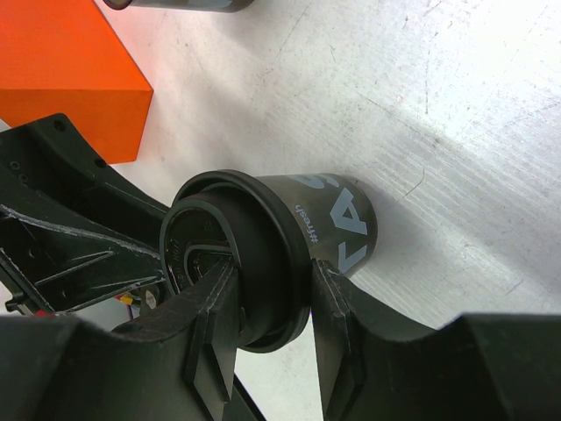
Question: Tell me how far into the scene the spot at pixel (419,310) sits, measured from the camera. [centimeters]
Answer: Close to 20.3 cm.

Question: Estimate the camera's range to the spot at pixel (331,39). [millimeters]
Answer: The camera is 208 mm from the spot at pixel (331,39).

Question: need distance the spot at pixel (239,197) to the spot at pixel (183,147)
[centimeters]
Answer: roughly 23.0 cm

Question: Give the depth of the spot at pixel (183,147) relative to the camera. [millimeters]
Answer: 354 mm, roughly.

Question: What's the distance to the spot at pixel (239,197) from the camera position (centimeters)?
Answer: The depth is 14.7 cm.

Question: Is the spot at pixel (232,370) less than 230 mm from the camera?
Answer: Yes.

